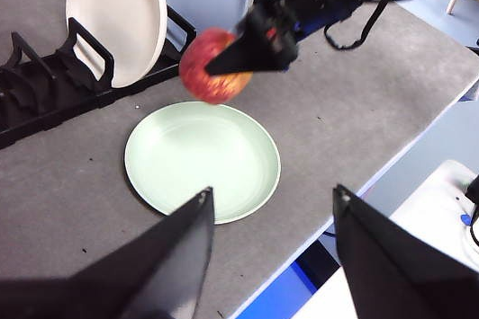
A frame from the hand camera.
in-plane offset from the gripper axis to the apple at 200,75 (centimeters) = 7.9 left and 3.9 down
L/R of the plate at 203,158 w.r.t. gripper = left
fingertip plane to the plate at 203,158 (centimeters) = 38.4
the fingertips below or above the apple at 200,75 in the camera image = below
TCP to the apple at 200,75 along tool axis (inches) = 12.2
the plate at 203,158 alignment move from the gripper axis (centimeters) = 9.6 left and 17.4 down
